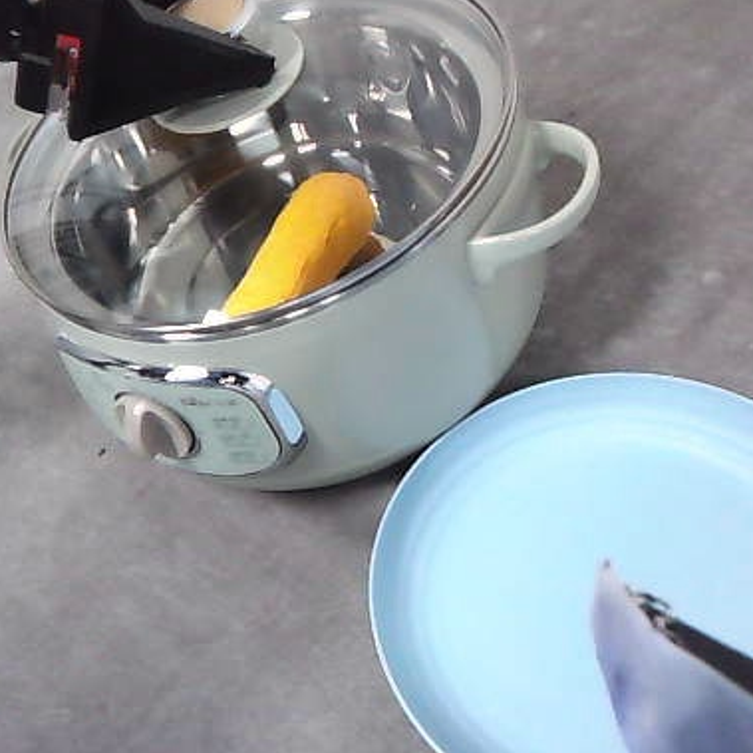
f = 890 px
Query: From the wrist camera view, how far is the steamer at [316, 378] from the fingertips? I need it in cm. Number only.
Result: 23.4
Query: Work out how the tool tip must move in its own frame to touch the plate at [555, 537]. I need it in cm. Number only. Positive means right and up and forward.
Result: (11.7, -11.4, 23.8)
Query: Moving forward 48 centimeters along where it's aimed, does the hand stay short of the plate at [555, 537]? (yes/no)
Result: no
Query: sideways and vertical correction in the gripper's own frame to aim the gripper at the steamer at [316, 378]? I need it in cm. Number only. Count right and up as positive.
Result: (1.1, -3.8)
